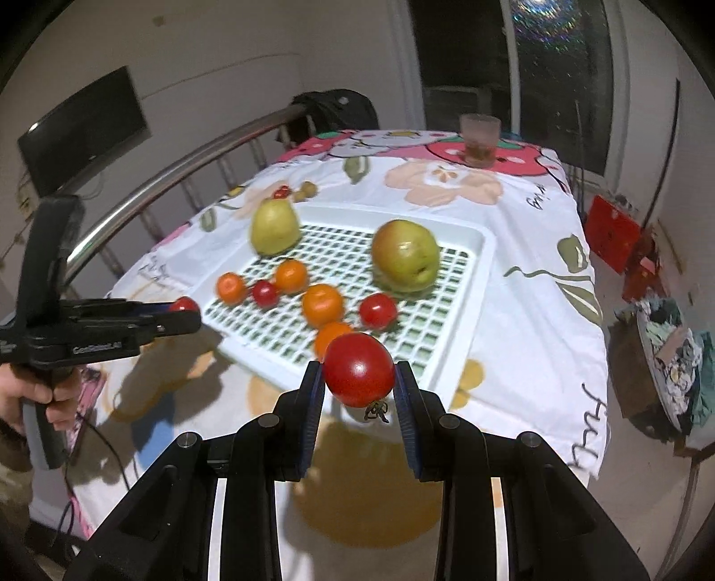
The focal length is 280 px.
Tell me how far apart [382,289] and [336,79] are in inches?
88.66

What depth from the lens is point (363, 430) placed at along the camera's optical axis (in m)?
0.159

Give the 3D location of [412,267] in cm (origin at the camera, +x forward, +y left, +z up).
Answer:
(22.6, -4.8, 2.5)

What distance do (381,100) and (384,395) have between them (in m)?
2.210

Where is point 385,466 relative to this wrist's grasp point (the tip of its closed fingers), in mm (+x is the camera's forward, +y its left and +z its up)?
(42, -21, -86)

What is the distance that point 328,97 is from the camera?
846mm

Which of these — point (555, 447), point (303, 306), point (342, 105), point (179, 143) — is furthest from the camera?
point (179, 143)

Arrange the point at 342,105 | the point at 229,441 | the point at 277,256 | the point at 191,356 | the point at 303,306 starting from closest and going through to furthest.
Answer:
the point at 229,441 < the point at 303,306 < the point at 191,356 < the point at 277,256 < the point at 342,105

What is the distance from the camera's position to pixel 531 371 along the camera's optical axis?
0.625ft

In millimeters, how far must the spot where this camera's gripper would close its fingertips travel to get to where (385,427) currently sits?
55

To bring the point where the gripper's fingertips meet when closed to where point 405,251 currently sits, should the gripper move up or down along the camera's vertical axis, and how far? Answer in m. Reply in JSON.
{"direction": "up", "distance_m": 0.075}

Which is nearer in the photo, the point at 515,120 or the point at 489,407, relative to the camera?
the point at 489,407

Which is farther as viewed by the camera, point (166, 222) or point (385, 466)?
point (166, 222)

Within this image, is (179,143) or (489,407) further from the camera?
(179,143)

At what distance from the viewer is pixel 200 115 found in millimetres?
1283

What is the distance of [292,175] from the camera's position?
0.572 meters

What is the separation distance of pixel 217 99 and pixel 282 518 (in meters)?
2.101

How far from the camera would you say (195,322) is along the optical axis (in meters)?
0.187

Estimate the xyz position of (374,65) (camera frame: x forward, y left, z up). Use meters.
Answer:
(1.472, -0.139, 1.707)

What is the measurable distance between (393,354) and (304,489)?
0.131 meters

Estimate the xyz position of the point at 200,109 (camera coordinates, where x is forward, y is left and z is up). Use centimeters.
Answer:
(125.7, 100.6, 122.2)

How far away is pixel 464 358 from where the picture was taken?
18.1 cm

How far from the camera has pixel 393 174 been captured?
489 millimetres

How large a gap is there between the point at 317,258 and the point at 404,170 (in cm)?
28.1

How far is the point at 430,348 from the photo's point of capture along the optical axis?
0.715 feet

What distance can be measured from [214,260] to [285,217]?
0.147 meters

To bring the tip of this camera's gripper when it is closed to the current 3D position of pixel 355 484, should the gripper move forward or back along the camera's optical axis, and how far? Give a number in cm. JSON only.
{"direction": "forward", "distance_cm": 3.5}
